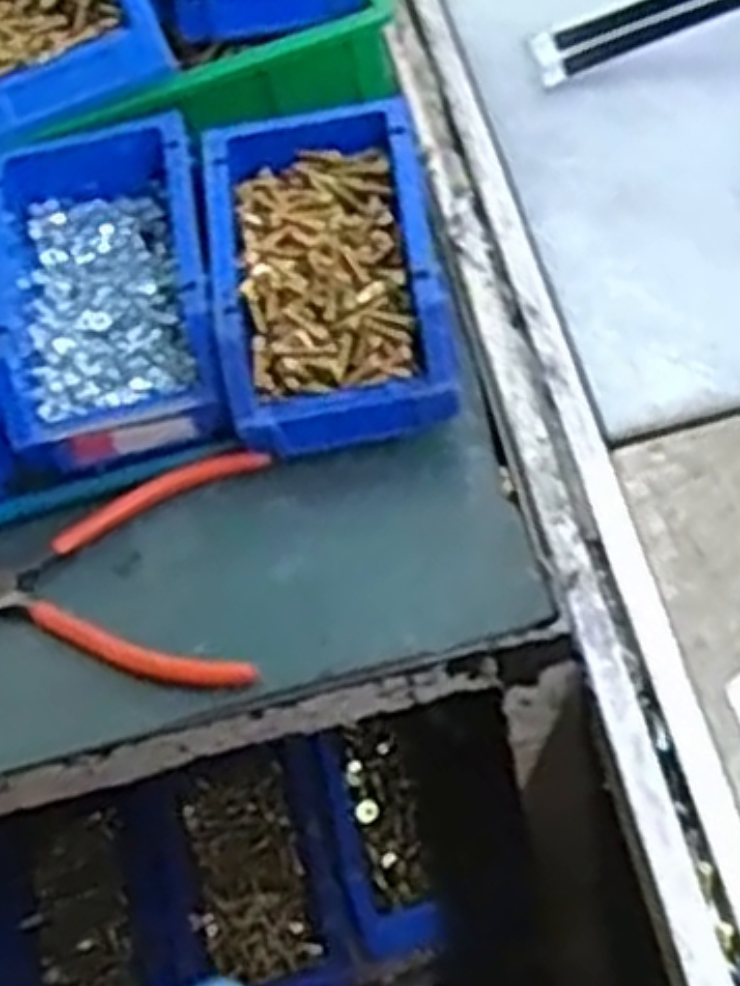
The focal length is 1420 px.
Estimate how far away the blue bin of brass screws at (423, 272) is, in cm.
67.9
